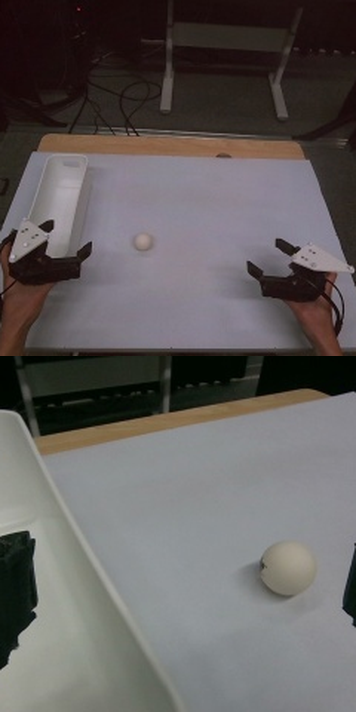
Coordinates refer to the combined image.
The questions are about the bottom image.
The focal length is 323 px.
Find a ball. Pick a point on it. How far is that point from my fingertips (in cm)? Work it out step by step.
Where the fingertips would meet: at (187, 555), depth: about 11.4 cm
Ball: at (290, 568), depth: about 22.6 cm
Ahead = object depth - fingertip depth = 22.6 - 11.4 = 11.2 cm
Right of the fingertips: about 8.1 cm
Down from the fingertips: about 1.7 cm
Total distance = sqrt(ahead^2 + right^2 + down^2) = sqrt(11.2^2 + 8.1^2 + 1.7^2) = 13.9 cm
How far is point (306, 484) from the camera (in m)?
0.364
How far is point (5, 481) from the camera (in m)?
0.282
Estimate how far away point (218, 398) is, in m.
2.132
